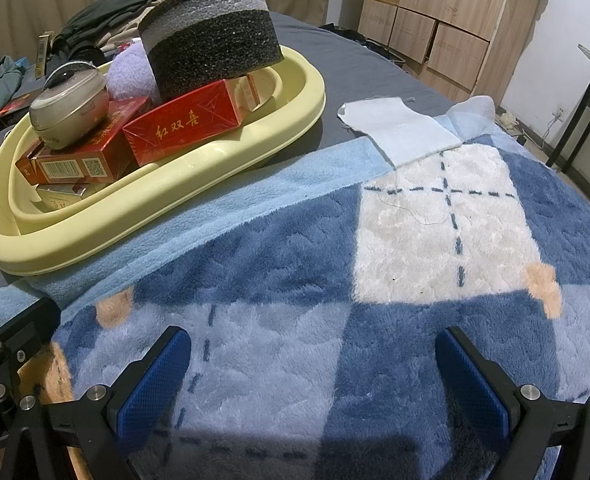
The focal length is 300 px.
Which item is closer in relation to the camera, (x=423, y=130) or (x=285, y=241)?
(x=285, y=241)

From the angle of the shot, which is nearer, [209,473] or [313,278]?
[209,473]

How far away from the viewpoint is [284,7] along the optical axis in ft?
5.001

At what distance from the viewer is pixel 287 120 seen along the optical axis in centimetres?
14.5

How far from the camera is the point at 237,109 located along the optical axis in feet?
0.408

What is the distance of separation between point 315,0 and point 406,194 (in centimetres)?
215.5

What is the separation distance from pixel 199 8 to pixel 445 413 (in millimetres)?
194

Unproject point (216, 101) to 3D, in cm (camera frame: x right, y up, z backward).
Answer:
(-3.5, 6.0, -11.8)

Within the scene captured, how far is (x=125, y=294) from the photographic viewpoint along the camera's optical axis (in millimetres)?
115

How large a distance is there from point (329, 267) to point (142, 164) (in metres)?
0.105

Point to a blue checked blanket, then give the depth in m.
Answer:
(406, 282), 0.122 m

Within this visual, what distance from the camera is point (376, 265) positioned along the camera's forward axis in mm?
128

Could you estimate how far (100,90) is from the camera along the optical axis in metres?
0.118

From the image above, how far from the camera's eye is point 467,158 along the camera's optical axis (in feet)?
0.583

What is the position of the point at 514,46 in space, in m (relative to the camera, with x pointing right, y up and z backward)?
(1.195, 1.100, -1.053)

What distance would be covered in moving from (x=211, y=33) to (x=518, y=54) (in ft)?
6.381

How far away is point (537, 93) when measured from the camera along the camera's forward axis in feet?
3.778

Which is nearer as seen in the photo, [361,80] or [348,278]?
[348,278]
